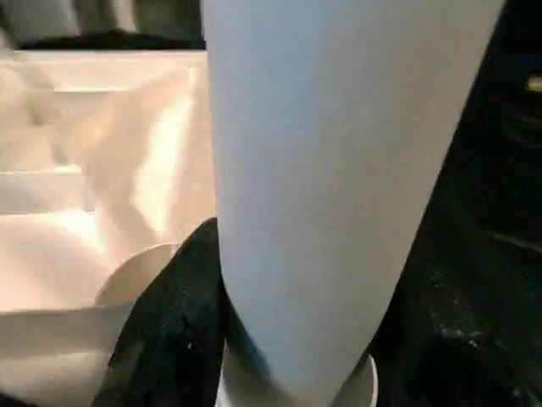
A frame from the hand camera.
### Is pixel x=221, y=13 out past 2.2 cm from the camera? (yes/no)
yes

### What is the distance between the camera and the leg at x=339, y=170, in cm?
4.9 cm

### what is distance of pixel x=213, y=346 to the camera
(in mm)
70 mm

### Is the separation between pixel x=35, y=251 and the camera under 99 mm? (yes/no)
no

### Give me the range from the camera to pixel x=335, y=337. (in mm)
69 mm

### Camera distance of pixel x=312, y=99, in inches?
1.7 in

